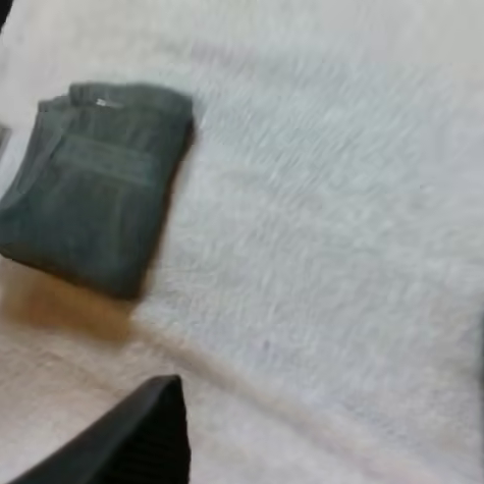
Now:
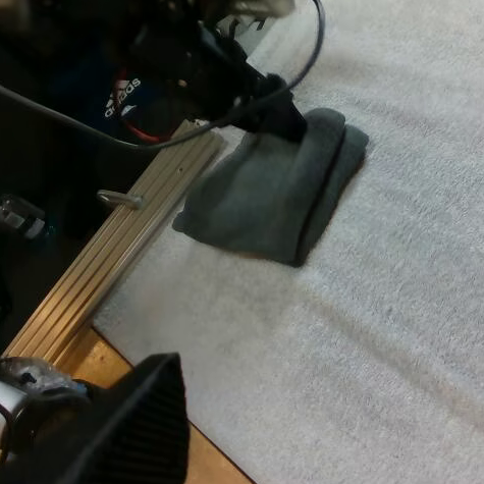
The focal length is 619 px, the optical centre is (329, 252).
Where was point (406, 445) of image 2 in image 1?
out of view
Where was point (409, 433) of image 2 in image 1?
out of view
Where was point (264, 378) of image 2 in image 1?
hidden
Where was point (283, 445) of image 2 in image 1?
out of view
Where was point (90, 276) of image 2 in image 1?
out of view
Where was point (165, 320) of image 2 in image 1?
out of view
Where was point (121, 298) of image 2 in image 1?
out of view
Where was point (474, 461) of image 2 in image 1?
out of view
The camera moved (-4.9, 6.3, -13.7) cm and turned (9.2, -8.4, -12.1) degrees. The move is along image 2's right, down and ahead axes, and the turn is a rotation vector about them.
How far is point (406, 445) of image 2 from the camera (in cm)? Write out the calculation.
Same point in image 1: out of view, so can't triangulate
Depth ≈ 43.5 cm
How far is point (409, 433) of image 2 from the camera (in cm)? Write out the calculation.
Same point in image 1: out of view, so can't triangulate
Depth ≈ 43.8 cm
